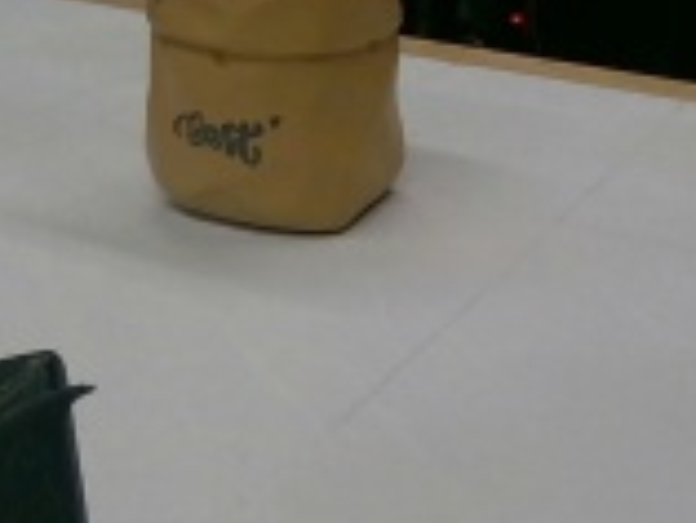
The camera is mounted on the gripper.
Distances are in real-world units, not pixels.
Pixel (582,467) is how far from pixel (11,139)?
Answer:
28.8 centimetres
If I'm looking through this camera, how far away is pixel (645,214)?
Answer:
32.6 centimetres
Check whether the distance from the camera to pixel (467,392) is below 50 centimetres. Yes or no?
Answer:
yes
